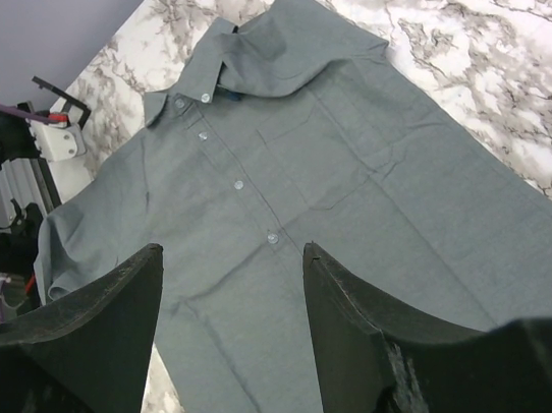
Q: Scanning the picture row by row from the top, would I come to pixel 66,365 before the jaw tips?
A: no
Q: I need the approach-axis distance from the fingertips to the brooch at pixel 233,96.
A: 35.9 centimetres
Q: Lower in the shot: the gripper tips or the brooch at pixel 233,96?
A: the gripper tips
